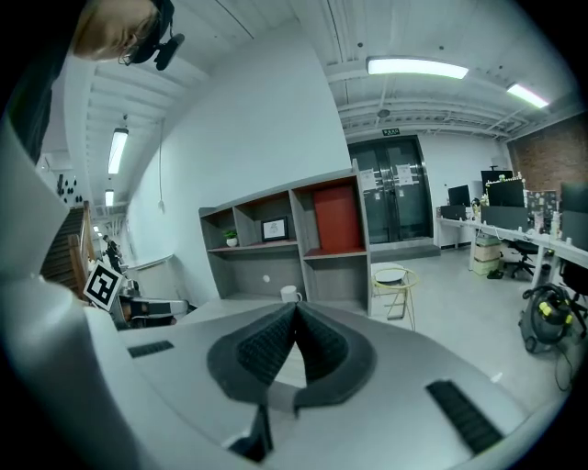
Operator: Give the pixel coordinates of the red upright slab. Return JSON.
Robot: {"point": [336, 218]}
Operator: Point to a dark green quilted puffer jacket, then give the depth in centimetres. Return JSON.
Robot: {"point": null, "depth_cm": null}
